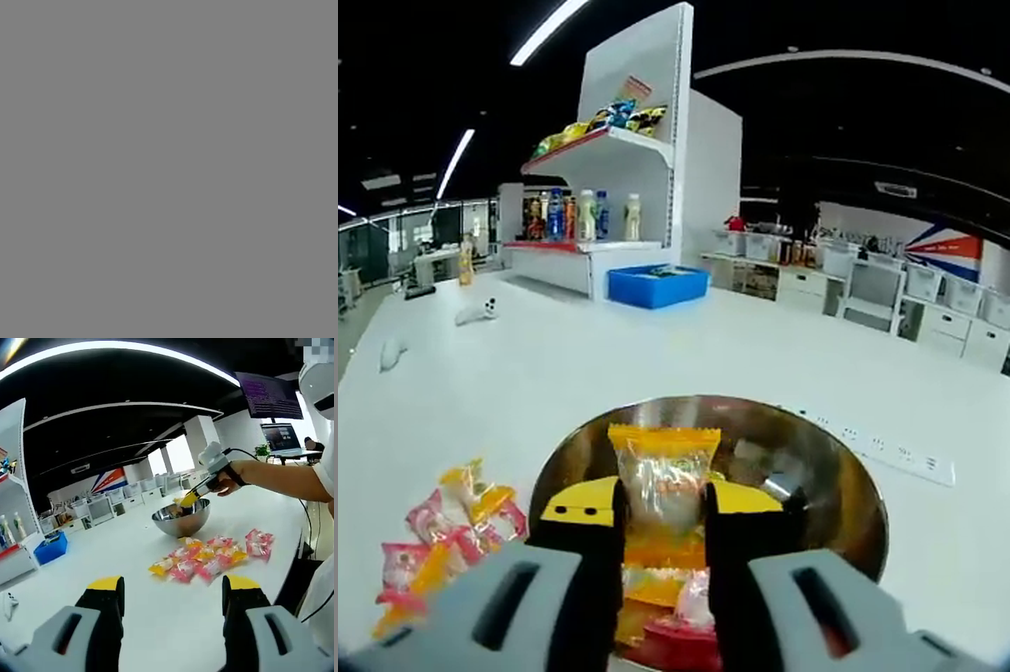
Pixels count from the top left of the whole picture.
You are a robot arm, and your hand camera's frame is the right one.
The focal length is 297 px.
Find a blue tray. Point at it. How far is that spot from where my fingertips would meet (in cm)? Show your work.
Where the fingertips would meet: at (697, 460), depth ~ 12.8 cm
Blue tray: at (655, 284), depth ~ 76.9 cm
Forward = object depth - fingertip depth = 76.9 - 12.8 = 64.1 cm
Right of the fingertips ~ -5.7 cm
Down from the fingertips ~ -19.7 cm
Straight-line distance = sqrt(forward**2 + right**2 + down**2) = sqrt(64.1**2 + (-5.7)**2 + (-19.7)**2) = 67.3 cm
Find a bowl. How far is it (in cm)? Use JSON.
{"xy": [827, 478], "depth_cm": 15.8}
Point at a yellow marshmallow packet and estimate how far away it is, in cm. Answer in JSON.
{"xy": [663, 470], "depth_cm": 10.5}
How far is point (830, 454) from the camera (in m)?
0.170
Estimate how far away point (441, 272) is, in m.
4.718
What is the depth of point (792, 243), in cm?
224.5
